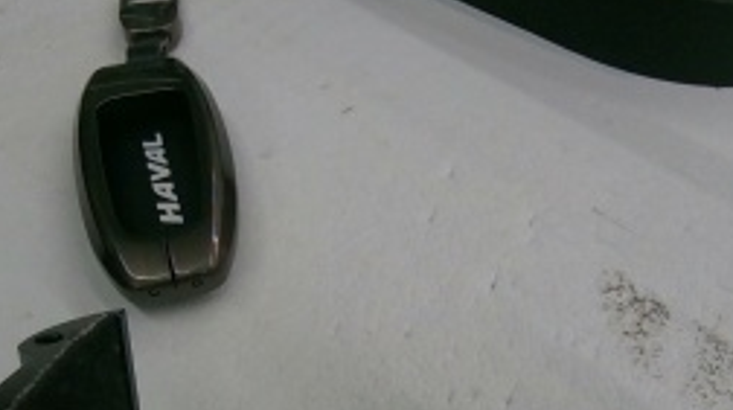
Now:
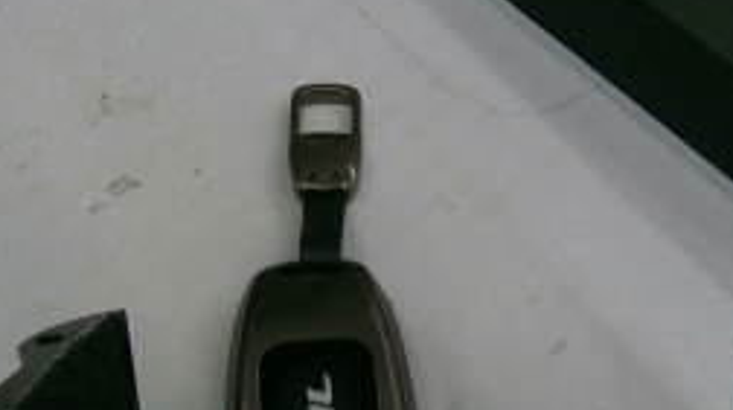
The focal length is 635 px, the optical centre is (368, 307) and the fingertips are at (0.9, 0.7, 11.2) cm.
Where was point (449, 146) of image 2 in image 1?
[252, 10]
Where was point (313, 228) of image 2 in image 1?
[138, 46]
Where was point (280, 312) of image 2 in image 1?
[110, 83]
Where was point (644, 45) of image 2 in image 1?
out of view
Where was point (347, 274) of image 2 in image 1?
[168, 63]
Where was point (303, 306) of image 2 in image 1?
[131, 78]
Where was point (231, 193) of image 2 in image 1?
[76, 55]
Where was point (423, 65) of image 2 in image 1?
out of view
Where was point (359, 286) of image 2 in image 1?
[175, 65]
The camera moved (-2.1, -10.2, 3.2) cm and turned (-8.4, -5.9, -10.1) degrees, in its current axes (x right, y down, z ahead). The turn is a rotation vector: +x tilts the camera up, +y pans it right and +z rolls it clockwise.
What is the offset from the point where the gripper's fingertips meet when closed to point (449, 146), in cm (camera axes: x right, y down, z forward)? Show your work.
In image 1: (252, 10)
Lens distortion: small
Without the rotation = (252, 10) rotated by (8.4, 5.9, 10.1) degrees = (378, -120)
Disparity in y = -120 − 146 = -266 px
Pixels from centre = -120 − 307 = -427 px
Depth = (focal length × move down − pixels from centre × move ahead) / disparity = (635 × (-10.2) − (-427) × 3.2) / (-266) = (-6477 − (-1366.4)) / (-266) = -5110.6 / (-266) = 19.2 cm
Right of the camera = (x − centre x) × depth / focal length = (449 − 368) × 19.2 / 635 = 2.4 cm
Down from the camera = (y − centre y) × depth / focal length = (146 − 307) × 19.2 / 635 = -4.9 cm
Offset = (right, down, depth) − fingertips = (2.4, -4.9, 19.2) − (0.9, 0.7, 11.2) = (1.5, -5.6, 8.0) cm
If I closed now, would that point be between the fingertips? no
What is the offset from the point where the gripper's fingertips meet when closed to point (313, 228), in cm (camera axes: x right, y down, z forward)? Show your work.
In image 1: (138, 46)
Lens distortion: small
Without the rotation = (138, 46) rotated by (8.4, 5.9, 10.1) degrees = (254, -94)
Disparity in y = -94 − 228 = -322 px
Pixels from centre = -94 − 307 = -401 px
Depth = (focal length × move down − pixels from centre × move ahead) / disparity = (635 × (-10.2) − (-401) × 3.2) / (-322) = (-6477 − (-1283.2)) / (-322) = -5193.8 / (-322) = 16.1 cm
Right of the camera = (x − centre x) × depth / focal length = (313 − 368) × 16.1 / 635 = -1.4 cm
Down from the camera = (y − centre y) × depth / focal length = (228 − 307) × 16.1 / 635 = -2.0 cm
Offset = (right, down, depth) − fingertips = (-1.4, -2.0, 16.1) − (0.9, 0.7, 11.2) = (-2.3, -2.7, 4.9) cm
If I closed now, would that point be between the fingertips? no
